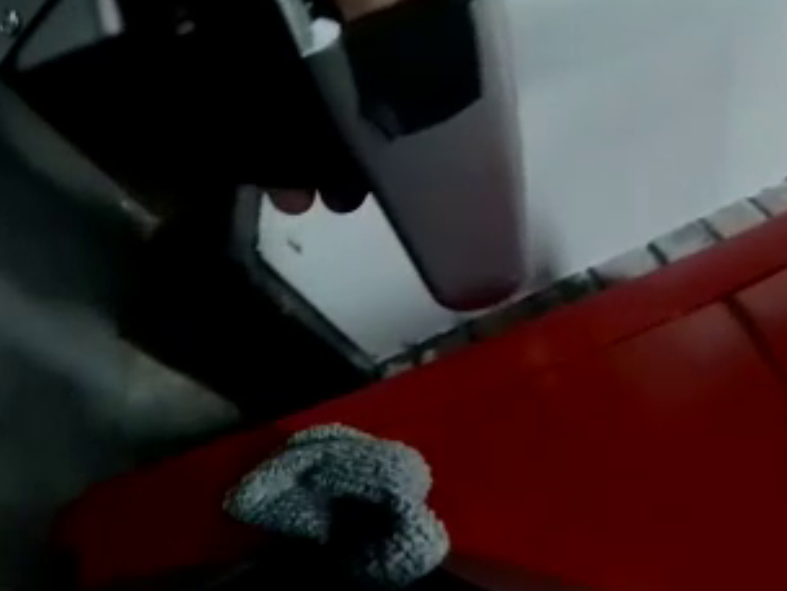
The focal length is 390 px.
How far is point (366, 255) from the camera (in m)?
0.310
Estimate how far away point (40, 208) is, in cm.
28.9
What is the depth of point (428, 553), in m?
0.078
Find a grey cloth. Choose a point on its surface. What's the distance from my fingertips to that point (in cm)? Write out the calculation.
Where the fingertips would meet: at (328, 531), depth ≈ 10.7 cm
Grey cloth: at (340, 498), depth ≈ 9.9 cm
Ahead = object depth − fingertip depth = 9.9 − 10.7 = -0.8 cm
Right of the fingertips ≈ 0.4 cm
Down from the fingertips ≈ -1.3 cm
Distance = √(ahead² + right² + down²) = √((-0.8)² + 0.4² + (-1.3)²) = 1.6 cm
